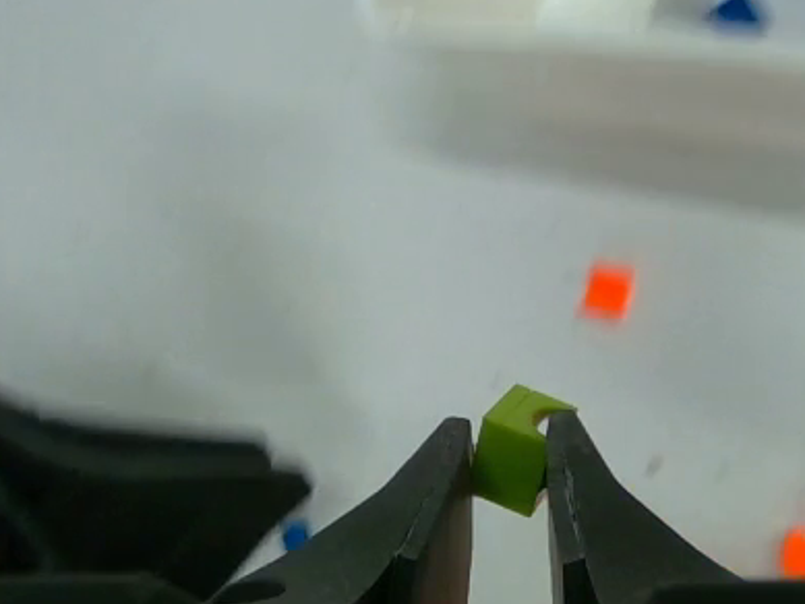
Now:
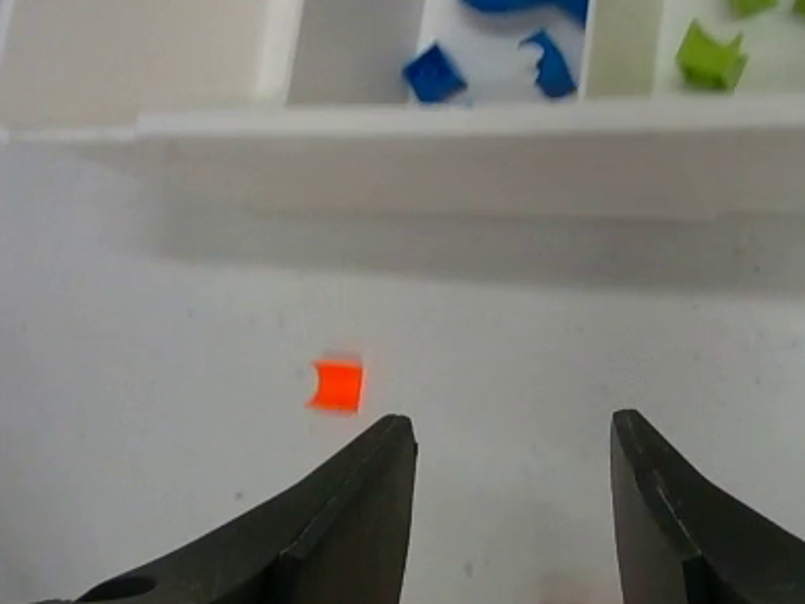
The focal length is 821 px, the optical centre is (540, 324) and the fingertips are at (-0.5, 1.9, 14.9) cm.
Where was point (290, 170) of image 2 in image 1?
[637, 85]
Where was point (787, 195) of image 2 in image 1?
out of view
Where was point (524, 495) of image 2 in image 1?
[785, 415]
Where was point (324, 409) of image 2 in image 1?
[589, 314]
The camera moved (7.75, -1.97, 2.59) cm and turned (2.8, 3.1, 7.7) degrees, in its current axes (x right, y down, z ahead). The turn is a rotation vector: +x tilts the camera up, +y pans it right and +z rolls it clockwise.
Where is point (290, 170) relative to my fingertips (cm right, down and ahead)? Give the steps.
Match in image 1: (637, 85)
Lens distortion: small
Without the rotation = (637, 85) rotated by (-2.8, -3.1, -7.7) degrees = (562, 121)
Shift in x = 562 − 290 = 272 px
Pixels from centre = 562 − 540 = 22 px
Depth = (focal length × move right − pixels from centre × move ahead) / shift = (821 × 7.75 − 22 × 2.59) / 272 = (6362.75 − 56.98) / 272 = 6305.77 / 272 = 23.2 cm
Right of the camera = (x − centre x) × depth / focal length = (290 − 540) × 23.2 / 821 = -7.1 cm
Down from the camera = (y − centre y) × depth / focal length = (170 − 324) × 23.2 / 821 = -4.4 cm
Offset = (right, down, depth) − fingertips = (-7.1, -4.4, 23.2) − (-0.5, 1.9, 14.9) = (-6.6, -6.3, 8.3) cm
Is that point where the fingertips would close? no
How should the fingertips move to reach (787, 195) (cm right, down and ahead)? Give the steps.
Match in image 1: out of view, so can't triangulate
Estimated depth ≈ 21.1 cm
Right of the camera = (x − centre x) × depth / focal length = (787 − 540) × 21.1 / 821 = 6.3 cm
Down from the camera = (y − centre y) × depth / focal length = (195 − 324) × 21.1 / 821 = -3.3 cm
Offset = (right, down, depth) − fingertips = (6.3, -3.3, 21.1) − (-0.5, 1.9, 14.9) = (6.8, -5.2, 6.2) cm
Is that point where the fingertips would close? no
